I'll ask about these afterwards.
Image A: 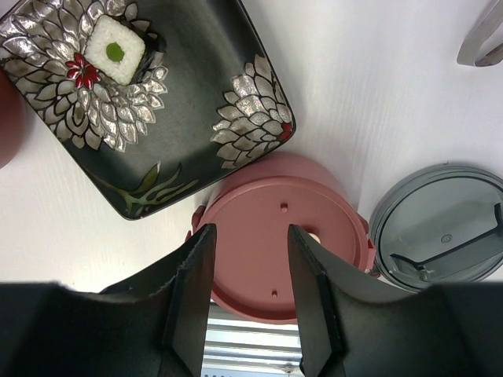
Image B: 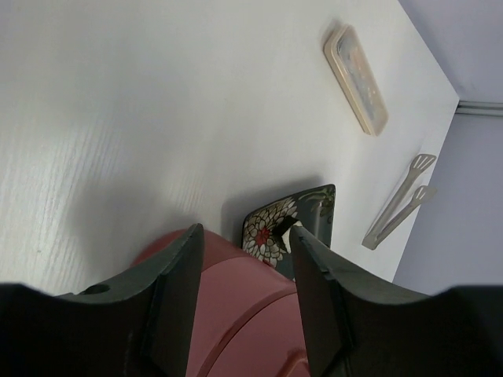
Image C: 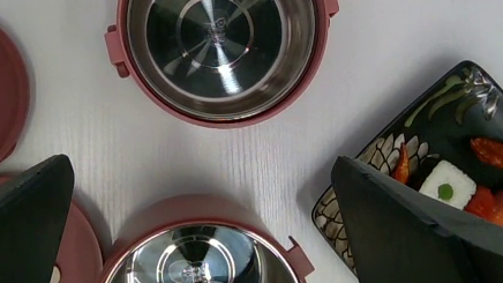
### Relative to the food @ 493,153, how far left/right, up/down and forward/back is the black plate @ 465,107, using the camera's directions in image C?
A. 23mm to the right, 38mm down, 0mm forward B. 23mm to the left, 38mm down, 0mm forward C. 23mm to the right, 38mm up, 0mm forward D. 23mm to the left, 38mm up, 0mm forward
D. 23mm to the left, 38mm up, 0mm forward

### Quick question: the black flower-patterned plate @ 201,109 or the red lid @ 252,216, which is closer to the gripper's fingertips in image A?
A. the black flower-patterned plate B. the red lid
B. the red lid

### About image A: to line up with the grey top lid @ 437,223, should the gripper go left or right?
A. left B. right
B. right

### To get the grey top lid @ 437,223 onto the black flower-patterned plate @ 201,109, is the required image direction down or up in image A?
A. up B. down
A. up

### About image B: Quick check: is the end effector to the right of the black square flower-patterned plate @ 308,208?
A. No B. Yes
A. No

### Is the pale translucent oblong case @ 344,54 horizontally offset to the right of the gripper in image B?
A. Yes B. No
A. Yes

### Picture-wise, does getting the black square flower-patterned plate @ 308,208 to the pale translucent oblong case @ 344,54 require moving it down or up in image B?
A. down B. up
B. up

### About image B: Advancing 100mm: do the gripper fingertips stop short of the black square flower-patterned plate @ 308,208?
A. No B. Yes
B. Yes

